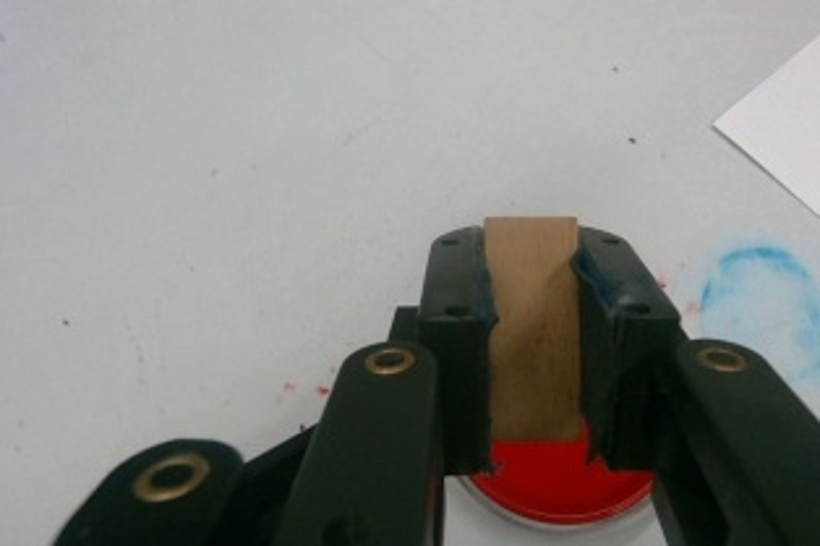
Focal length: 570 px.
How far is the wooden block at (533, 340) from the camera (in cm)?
10.2
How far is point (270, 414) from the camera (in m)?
0.190
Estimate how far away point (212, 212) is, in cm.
21.5
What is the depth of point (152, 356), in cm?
19.9
